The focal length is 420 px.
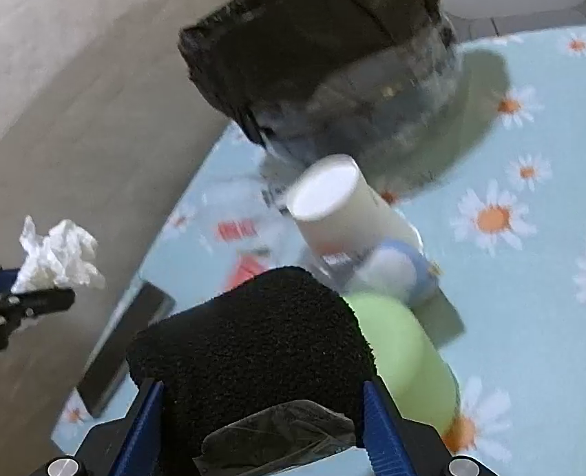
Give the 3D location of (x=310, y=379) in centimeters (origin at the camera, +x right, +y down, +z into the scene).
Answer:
(0.5, 3.9, 11.3)

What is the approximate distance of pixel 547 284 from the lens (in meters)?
0.23

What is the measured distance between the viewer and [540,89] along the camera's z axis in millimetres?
336

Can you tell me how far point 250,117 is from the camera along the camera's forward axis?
0.36 meters

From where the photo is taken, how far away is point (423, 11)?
290mm

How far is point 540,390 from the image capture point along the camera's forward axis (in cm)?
19.6

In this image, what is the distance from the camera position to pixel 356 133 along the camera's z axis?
349mm

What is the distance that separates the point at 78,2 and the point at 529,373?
72.1cm

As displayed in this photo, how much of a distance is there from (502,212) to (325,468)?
0.22 meters

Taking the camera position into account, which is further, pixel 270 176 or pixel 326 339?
pixel 270 176

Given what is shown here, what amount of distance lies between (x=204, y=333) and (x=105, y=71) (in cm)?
57.1

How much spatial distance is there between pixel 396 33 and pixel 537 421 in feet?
0.90

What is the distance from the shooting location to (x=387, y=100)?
32.2 centimetres

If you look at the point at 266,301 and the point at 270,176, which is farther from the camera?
the point at 270,176

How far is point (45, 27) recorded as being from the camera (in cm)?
49.1

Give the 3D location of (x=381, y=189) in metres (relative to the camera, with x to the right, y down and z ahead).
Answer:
(0.079, -0.044, 0.374)

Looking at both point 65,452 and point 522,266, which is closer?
point 522,266

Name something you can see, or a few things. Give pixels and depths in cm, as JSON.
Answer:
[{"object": "black sponge", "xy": [250, 353], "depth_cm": 11.9}]
